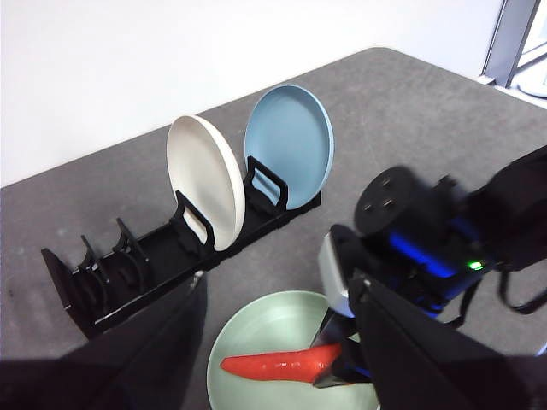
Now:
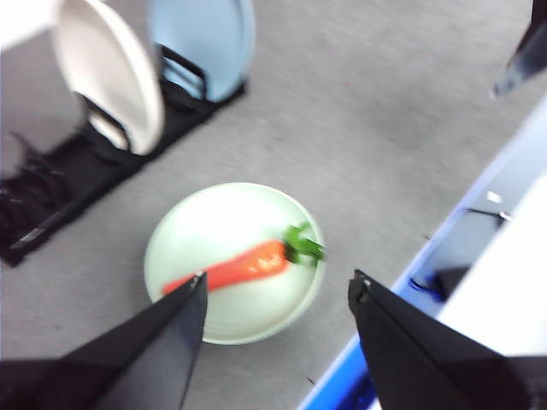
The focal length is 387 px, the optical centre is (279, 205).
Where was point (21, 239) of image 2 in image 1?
[106, 316]
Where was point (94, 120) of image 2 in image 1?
[187, 215]
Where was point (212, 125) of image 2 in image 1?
[287, 231]
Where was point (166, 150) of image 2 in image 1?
[243, 250]
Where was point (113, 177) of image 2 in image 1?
[193, 269]
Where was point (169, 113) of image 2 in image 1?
[249, 215]
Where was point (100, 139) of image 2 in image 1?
[188, 233]
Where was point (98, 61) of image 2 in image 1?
[200, 168]
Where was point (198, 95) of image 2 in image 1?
[277, 202]
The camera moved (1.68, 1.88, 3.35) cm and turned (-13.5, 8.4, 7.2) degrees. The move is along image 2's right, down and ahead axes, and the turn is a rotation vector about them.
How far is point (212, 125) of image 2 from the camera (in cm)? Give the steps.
Same point in image 1: (287, 231)
Lens distortion: small
With the camera's turn undone = (287, 231) rotated by (13.5, -8.4, -7.2) degrees = (227, 141)
Disparity in y = 141 - 125 = 16 px
Pixels from centre = 141 - 205 = -64 px
Depth = (focal length * move down - pixels from centre * move ahead) / disparity = (387 * 1.88 - (-64) * 3.35) / 16 = (727.56 - (-214.4)) / 16 = 941.96 / 16 = 58.9 cm
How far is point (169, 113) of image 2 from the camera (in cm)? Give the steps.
Same point in image 1: (249, 215)
Lens distortion: small
With the camera's turn undone = (249, 215) rotated by (13.5, -8.4, -7.2) degrees = (185, 129)
Disparity in x = 185 - 169 = 16 px
Pixels from centre = 185 - 279 = -94 px
Depth = (focal length * move right - pixels from centre * move ahead) / disparity = (387 * 1.68 - (-94) * 3.35) / 16 = (650.16 - (-314.9)) / 16 = 965.06 / 16 = 60.3 cm
